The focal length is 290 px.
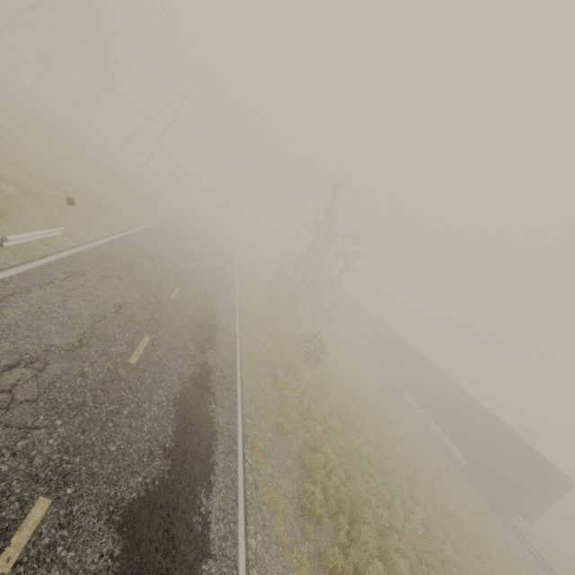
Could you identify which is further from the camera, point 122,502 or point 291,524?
point 291,524

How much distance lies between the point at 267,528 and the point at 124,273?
31.5ft

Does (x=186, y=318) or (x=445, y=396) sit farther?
(x=445, y=396)

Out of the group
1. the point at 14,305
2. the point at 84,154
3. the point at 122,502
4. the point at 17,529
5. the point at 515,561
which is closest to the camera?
the point at 17,529

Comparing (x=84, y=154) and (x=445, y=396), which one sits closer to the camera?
(x=84, y=154)

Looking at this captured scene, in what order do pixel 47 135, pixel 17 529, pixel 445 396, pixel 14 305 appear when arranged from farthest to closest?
pixel 445 396, pixel 47 135, pixel 14 305, pixel 17 529

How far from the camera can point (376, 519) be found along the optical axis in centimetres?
981

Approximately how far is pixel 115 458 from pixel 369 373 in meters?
29.6

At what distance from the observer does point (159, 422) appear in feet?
21.5

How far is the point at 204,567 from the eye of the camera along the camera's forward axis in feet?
16.0

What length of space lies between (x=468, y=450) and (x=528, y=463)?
3756mm

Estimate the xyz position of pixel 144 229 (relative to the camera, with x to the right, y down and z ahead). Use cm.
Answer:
(-873, -353, 1752)

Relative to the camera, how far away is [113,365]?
698 cm

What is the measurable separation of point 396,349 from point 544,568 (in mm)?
19127

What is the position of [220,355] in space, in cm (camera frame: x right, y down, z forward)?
(-262, 266, 1127)

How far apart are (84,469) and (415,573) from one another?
33.7ft

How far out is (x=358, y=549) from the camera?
789cm

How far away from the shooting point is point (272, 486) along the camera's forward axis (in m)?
7.82

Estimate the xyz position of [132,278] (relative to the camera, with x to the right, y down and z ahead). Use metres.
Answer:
(-6.08, -0.37, 11.28)

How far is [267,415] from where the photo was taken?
33.6 feet
